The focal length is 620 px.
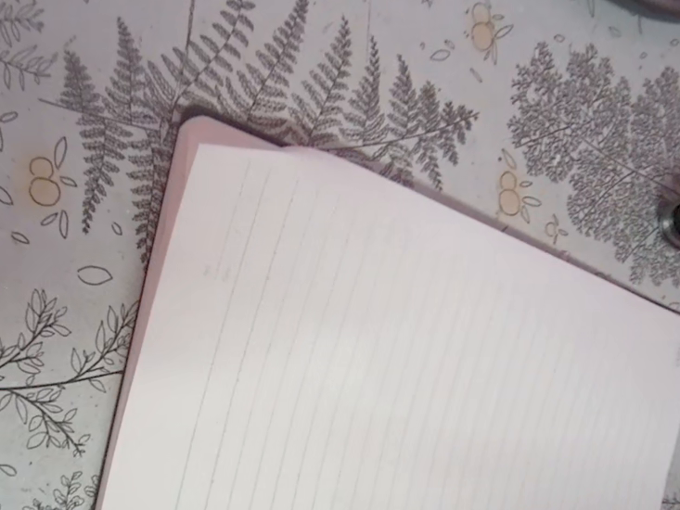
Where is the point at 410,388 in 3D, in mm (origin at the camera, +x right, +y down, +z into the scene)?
(24, 48, 238)

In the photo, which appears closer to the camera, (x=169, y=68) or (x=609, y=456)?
(x=169, y=68)

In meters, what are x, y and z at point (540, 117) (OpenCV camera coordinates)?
(0.075, -0.048, 0.280)

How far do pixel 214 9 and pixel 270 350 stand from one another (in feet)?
0.34

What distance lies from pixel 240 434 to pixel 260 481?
0.68 inches

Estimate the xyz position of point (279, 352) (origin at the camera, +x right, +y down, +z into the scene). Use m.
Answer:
(-0.022, 0.032, 0.210)

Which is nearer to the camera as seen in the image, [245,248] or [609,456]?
[245,248]

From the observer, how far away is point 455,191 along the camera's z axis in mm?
254

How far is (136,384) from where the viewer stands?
0.591 ft

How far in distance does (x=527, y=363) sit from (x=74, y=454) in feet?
0.60

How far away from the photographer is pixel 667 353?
0.32 m

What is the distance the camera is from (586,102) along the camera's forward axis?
0.29 meters

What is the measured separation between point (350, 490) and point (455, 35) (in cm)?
16.2

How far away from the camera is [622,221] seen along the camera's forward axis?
0.30 metres

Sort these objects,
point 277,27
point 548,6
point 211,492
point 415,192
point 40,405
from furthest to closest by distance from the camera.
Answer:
1. point 548,6
2. point 415,192
3. point 277,27
4. point 211,492
5. point 40,405

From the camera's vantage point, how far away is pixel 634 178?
0.31 m

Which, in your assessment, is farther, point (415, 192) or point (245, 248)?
point (415, 192)

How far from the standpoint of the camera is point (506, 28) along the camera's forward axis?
0.27 metres

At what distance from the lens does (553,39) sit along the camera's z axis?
0.937 feet

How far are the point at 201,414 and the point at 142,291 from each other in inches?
1.65

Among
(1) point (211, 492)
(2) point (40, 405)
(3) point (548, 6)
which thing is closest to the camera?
(2) point (40, 405)

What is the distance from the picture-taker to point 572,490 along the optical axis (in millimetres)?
283

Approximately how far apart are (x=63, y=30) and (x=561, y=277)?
209mm
